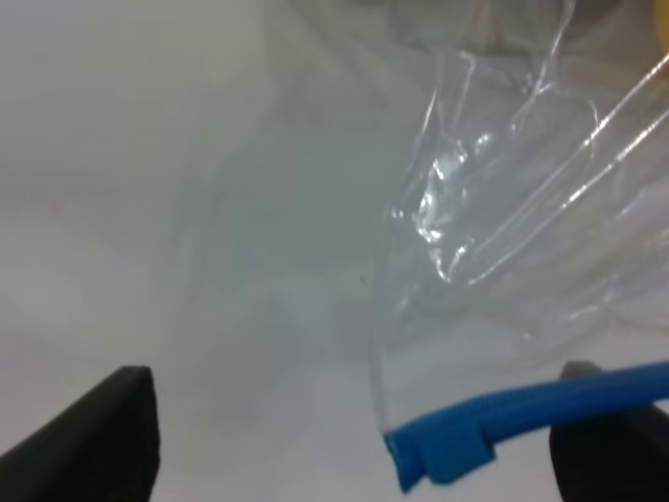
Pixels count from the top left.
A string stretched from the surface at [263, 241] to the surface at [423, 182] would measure 5.6 cm.
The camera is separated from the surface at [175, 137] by 21.4 cm.
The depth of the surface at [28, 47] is 22.6 cm.
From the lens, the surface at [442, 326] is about 20.4 cm away.
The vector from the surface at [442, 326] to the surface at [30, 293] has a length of 13.4 cm.
